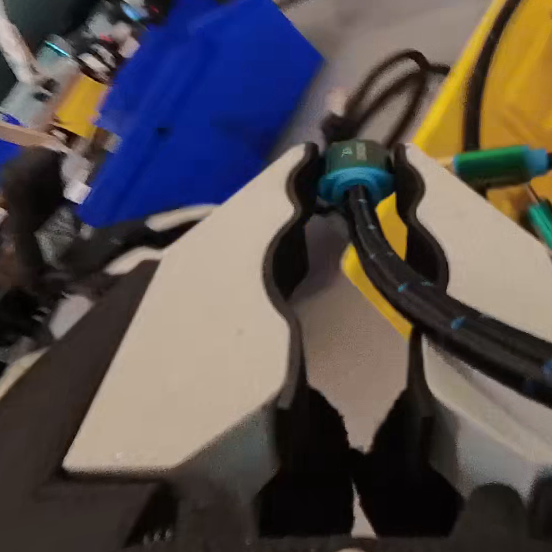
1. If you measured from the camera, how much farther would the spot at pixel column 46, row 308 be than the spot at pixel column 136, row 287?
1759 mm
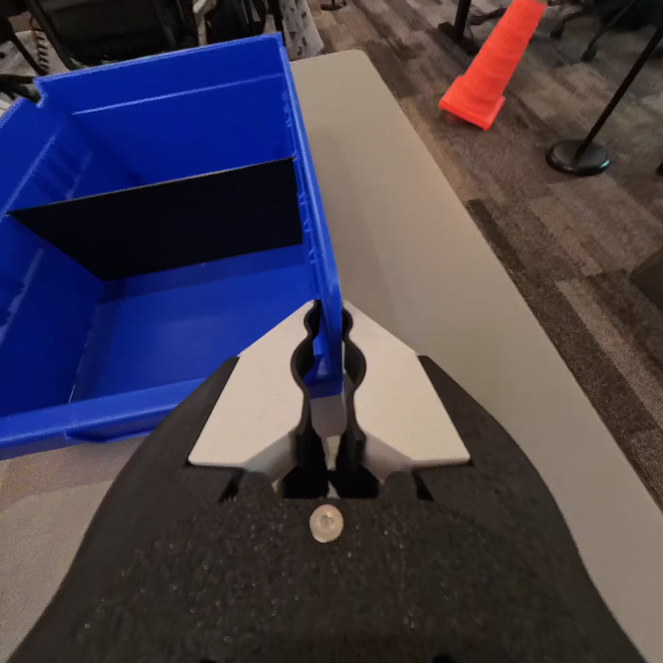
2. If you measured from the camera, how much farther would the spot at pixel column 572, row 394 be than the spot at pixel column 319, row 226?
52 mm
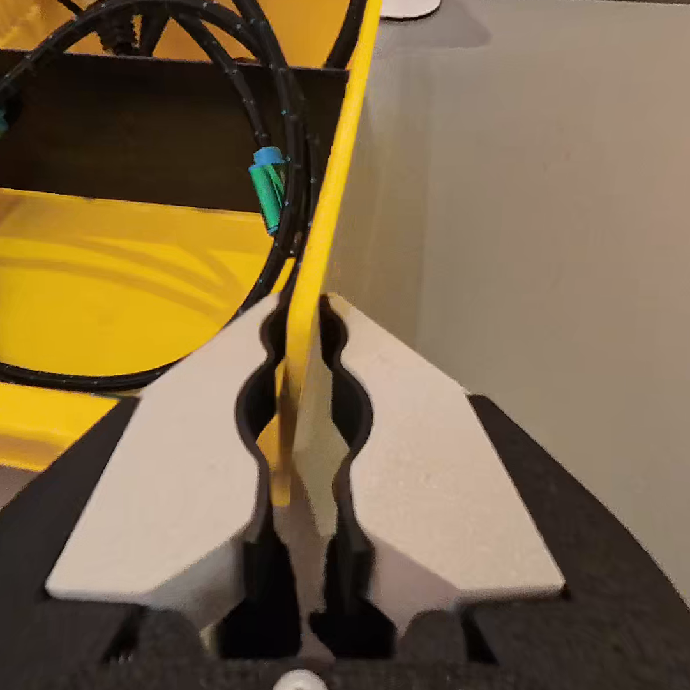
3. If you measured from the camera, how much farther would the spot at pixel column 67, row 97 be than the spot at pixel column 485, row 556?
148 mm
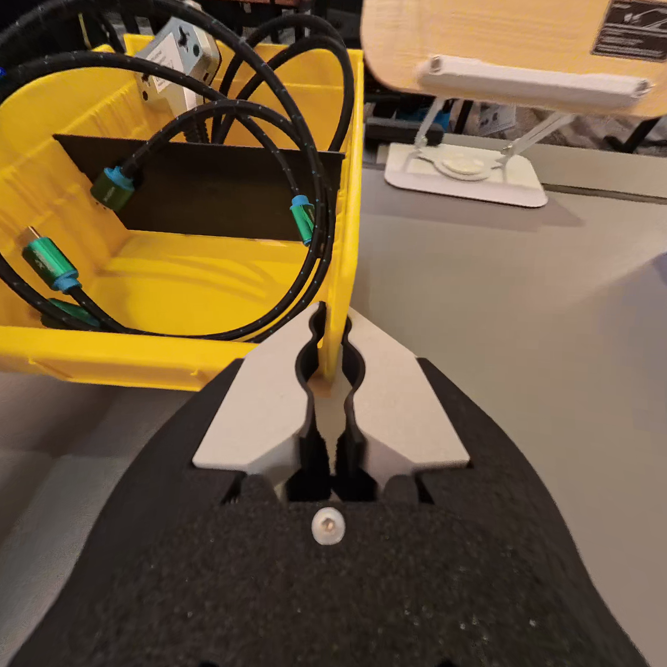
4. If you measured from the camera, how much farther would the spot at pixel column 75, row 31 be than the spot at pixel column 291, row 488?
635 mm
